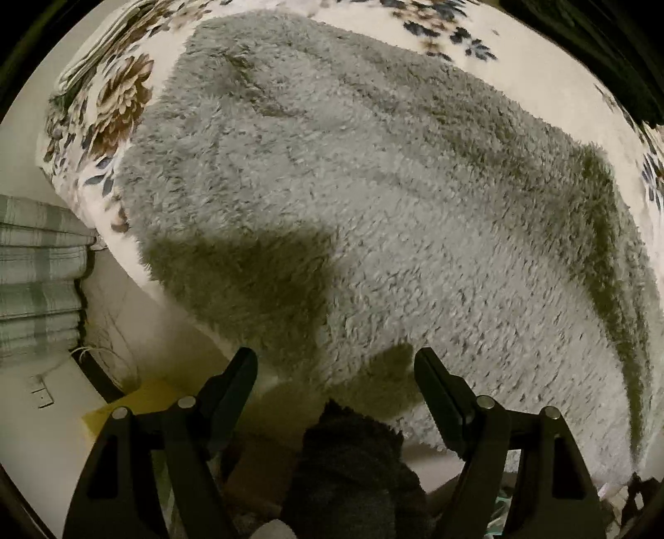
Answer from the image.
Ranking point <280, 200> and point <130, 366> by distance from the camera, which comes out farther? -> point <130, 366>
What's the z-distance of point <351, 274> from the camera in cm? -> 13.2 cm
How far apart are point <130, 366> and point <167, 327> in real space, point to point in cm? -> 34.0 cm
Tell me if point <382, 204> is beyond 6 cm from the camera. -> yes
